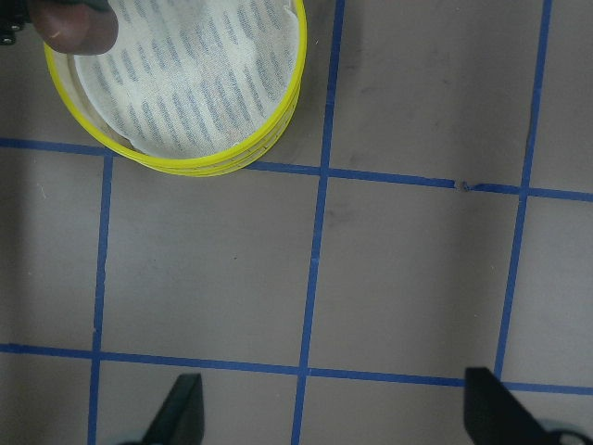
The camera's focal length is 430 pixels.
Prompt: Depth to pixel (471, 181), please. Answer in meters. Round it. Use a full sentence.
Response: In camera coordinates, pixel (471, 181) has a depth of 0.50 meters.

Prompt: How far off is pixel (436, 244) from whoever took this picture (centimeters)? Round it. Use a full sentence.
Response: Relative to the camera, pixel (436, 244) sits at a depth of 50 centimeters.

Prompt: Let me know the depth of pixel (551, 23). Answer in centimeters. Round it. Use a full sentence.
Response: Relative to the camera, pixel (551, 23) sits at a depth of 48 centimeters.

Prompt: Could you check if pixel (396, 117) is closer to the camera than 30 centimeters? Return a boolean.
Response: False

